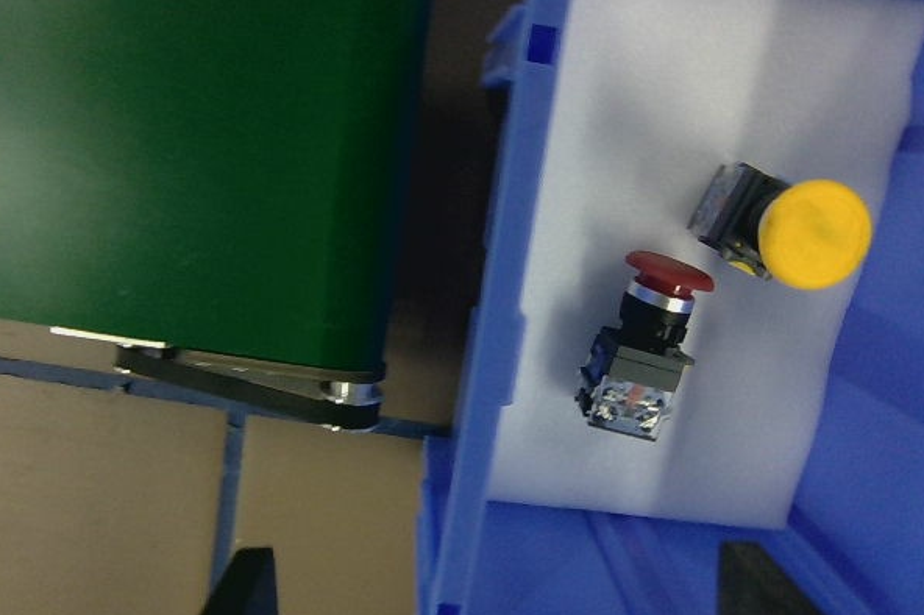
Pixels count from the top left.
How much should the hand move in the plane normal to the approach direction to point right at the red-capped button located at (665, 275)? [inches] 3.1 in right, 2.1 in up
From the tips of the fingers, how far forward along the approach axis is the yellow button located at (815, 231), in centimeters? ~10.0 cm
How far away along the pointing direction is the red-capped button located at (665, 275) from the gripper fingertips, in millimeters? ~136 mm
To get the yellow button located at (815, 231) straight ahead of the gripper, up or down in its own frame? up
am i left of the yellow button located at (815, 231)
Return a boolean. true
